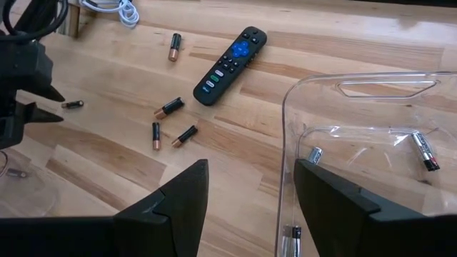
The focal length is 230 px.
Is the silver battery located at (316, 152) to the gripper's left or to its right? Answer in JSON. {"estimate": "right"}
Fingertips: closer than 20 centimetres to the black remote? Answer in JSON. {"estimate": false}
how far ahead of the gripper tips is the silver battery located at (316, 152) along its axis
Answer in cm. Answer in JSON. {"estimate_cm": 16.2}
